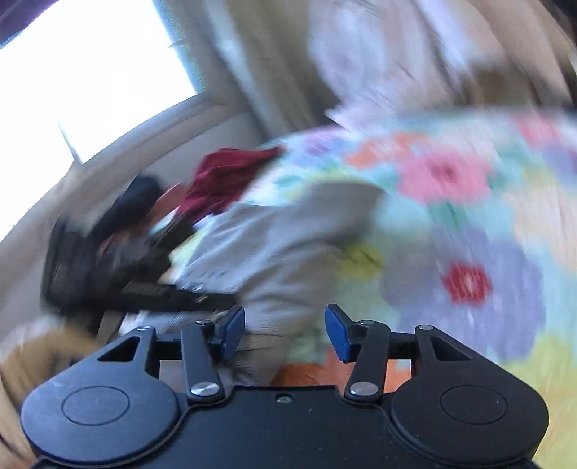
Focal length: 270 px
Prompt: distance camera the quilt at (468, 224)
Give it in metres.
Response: 0.237 metres

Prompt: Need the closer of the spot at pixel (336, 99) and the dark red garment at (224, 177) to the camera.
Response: the dark red garment at (224, 177)

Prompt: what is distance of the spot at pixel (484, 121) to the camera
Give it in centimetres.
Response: 39.6 centimetres

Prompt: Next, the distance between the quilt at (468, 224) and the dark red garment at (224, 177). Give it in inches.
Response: 21.4 inches

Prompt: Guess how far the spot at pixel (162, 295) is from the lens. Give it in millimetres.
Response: 208 millimetres

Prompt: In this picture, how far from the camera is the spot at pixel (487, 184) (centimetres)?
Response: 26.7 centimetres

